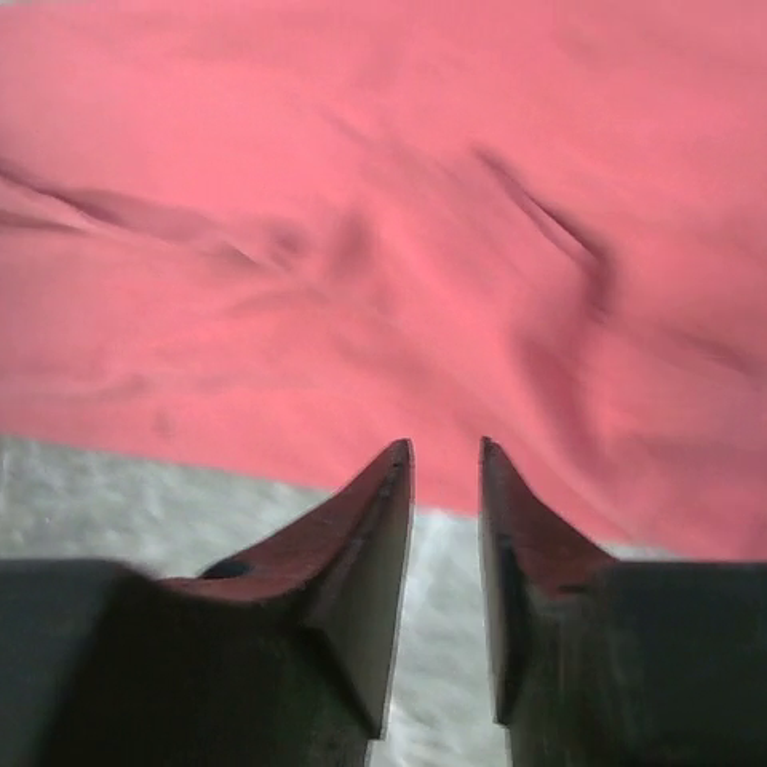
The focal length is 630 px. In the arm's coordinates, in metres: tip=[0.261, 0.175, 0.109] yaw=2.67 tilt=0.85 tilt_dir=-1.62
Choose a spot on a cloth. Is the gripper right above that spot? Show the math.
Cloth: pixel (636, 240)
Going straight down, the gripper lands at: (565, 399)
Error right in the image ≈ 0.025 m
Error up in the image ≈ 0.058 m
Image right, in the arm's axes = (cos(yaw), sin(yaw)) = (cos(2.67), sin(2.67)) = (-0.891, 0.454)
Image up, in the arm's axes = (-sin(yaw), cos(yaw)) = (-0.454, -0.891)
Move = error right · image right + error up · image up = 0.025 · (-0.891, 0.454) + 0.058 · (-0.454, -0.891) = (-0.049, -0.040) m
Target = tip + move = (0.261, 0.175) + (-0.049, -0.040) = (0.212, 0.135) m
Distance to move = √((-0.049)² + (-0.040)²) = 0.063 m
Lined up (within 0.02 m)? 0.063 ≥ 0.02, so no
